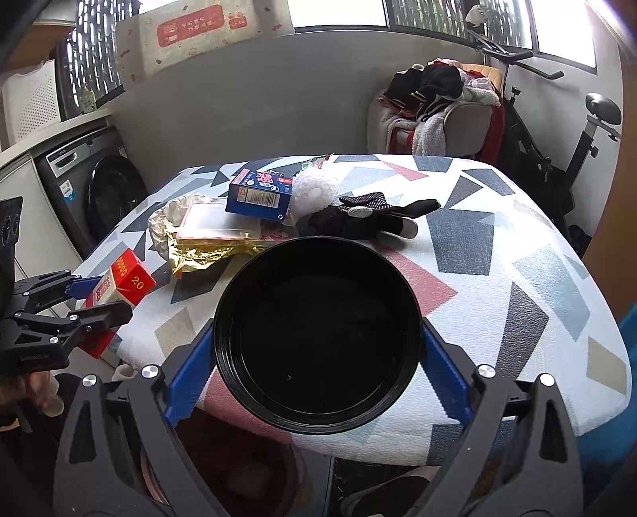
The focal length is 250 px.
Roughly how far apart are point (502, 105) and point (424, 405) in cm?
117.2

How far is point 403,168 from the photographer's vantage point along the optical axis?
0.47 metres

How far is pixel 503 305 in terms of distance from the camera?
0.19 m

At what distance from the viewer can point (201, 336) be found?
3.72 inches

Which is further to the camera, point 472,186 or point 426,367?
point 472,186

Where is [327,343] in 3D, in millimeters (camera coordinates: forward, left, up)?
(118, -4, -45)

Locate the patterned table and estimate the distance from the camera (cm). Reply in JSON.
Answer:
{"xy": [518, 278], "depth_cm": 20.5}

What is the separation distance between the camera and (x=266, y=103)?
3.436ft

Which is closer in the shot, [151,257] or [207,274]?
[207,274]

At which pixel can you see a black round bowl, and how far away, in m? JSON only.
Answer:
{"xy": [318, 338], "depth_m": 0.120}

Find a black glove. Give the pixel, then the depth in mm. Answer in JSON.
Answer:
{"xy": [366, 218], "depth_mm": 287}

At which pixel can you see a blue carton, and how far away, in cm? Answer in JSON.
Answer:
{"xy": [259, 196], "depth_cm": 28.6}

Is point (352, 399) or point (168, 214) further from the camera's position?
point (168, 214)

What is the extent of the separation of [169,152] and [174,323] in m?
1.21

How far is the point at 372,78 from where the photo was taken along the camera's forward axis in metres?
1.04

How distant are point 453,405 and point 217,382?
185mm

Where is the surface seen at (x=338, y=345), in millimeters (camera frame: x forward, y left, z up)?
(117, -10, -46)

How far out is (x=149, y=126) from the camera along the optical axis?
92.6 centimetres

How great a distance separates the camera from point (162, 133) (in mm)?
978

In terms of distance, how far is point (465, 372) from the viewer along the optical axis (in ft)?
0.22

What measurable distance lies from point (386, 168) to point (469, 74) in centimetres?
81.8

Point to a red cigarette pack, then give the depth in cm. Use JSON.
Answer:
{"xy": [128, 280], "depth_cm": 13.9}
